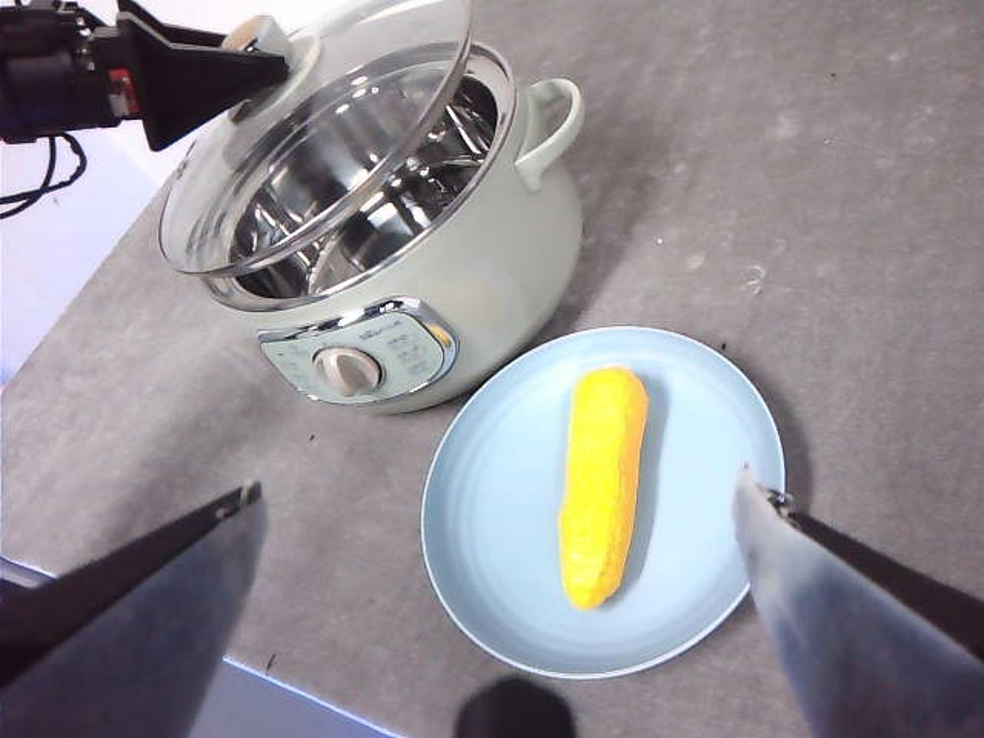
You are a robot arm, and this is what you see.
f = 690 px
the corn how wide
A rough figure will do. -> 37 millimeters.
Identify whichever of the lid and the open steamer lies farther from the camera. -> The lid.
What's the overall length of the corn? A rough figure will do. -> 129 millimeters.
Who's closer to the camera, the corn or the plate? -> The corn.
